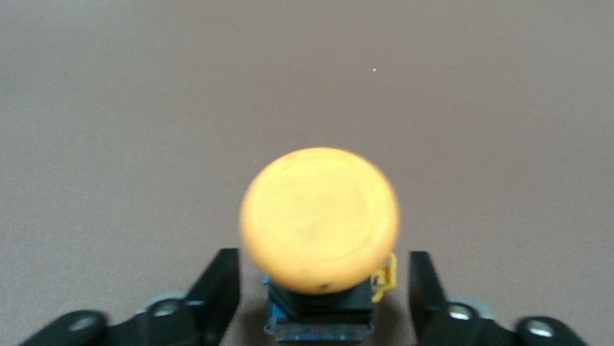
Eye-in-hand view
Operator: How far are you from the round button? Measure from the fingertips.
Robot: Estimated at 6.3 centimetres.
